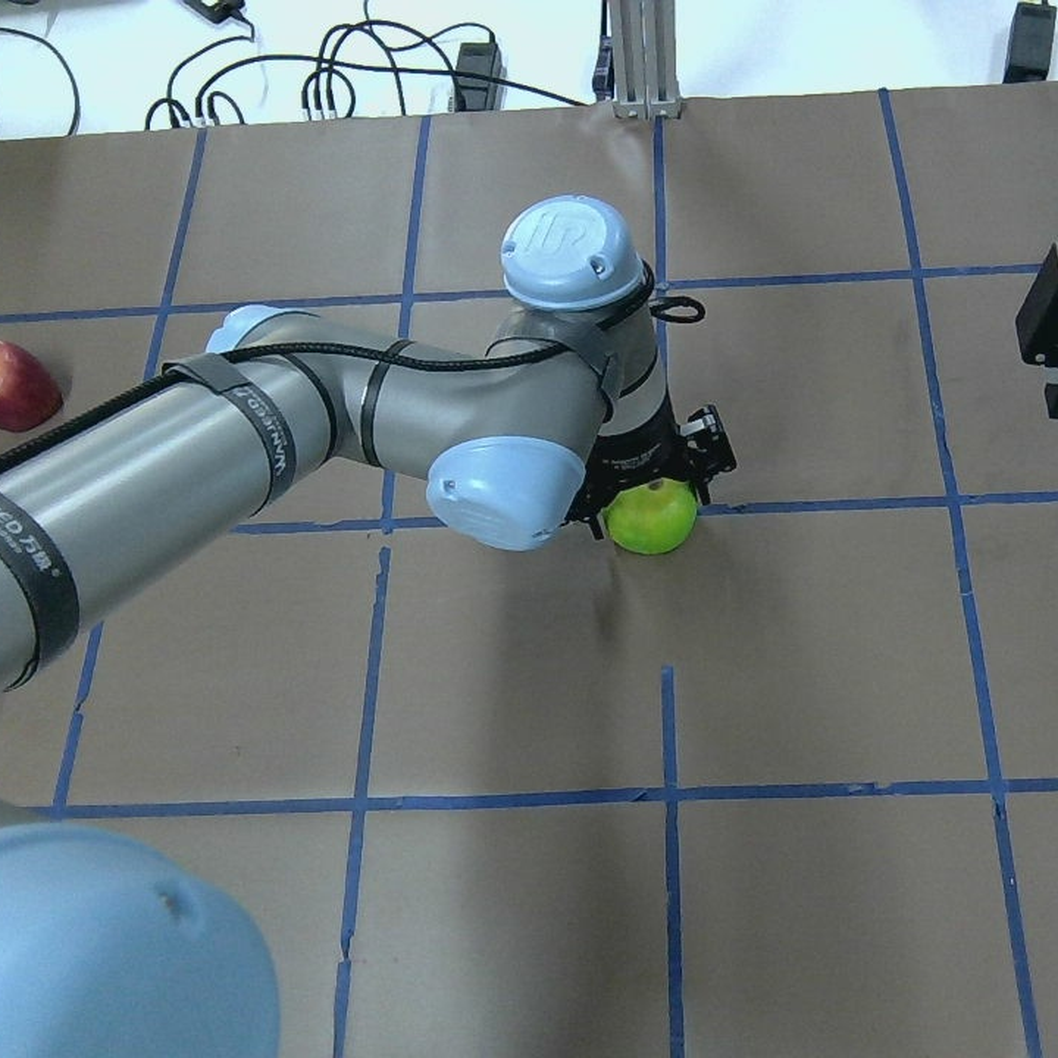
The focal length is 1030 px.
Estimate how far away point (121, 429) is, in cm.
43.7
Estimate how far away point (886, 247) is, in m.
0.987
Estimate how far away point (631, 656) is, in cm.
83.2
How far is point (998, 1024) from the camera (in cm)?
70.8
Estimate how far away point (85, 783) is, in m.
0.812
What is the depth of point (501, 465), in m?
0.530
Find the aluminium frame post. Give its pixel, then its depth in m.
(642, 33), 0.971 m
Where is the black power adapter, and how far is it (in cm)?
(484, 59), 121.2 cm
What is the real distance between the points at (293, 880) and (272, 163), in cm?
73.1
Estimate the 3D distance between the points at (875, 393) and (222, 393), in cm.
59.8
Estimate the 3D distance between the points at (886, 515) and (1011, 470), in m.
0.115
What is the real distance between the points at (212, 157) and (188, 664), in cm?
56.3
